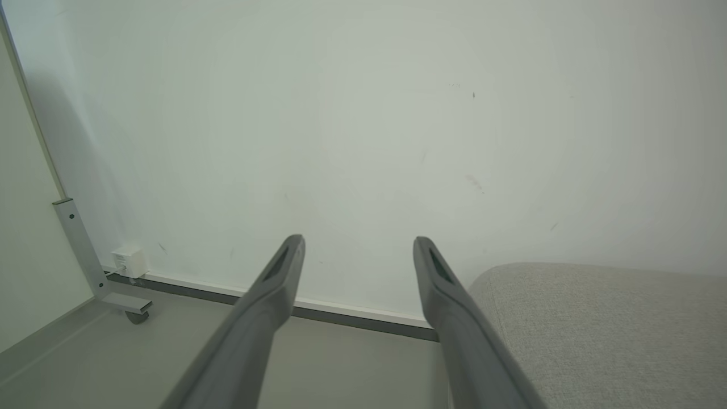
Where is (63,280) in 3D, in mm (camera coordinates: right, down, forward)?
(-814, 147, 724)

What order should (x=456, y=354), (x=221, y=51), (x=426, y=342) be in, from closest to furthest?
1. (x=456, y=354)
2. (x=221, y=51)
3. (x=426, y=342)

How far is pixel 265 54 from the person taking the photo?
0.56m

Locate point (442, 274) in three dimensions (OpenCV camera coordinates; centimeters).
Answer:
(2.7, 1.6, 9.1)

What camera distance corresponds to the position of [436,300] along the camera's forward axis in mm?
83

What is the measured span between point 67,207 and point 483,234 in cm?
105.8

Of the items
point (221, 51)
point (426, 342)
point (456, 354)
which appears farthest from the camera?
point (426, 342)

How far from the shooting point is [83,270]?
30.19 inches

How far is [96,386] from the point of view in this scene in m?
0.63

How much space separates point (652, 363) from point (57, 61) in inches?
53.01

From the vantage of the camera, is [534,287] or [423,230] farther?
[423,230]

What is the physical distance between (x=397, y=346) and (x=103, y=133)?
101.6 cm

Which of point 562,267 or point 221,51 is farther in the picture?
point 221,51

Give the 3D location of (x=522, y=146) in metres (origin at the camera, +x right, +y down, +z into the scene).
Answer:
(0.302, -0.151, 0.505)

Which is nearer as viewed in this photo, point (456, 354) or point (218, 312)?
point (456, 354)

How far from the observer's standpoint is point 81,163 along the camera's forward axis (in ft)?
2.73

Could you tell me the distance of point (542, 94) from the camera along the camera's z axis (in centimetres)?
46.6

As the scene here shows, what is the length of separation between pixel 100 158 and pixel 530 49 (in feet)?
3.70

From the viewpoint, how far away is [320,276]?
757 millimetres

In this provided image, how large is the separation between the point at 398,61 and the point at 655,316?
532mm

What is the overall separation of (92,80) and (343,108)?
71.1 centimetres

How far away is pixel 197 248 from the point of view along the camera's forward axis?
0.84m

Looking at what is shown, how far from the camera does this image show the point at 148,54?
632 millimetres
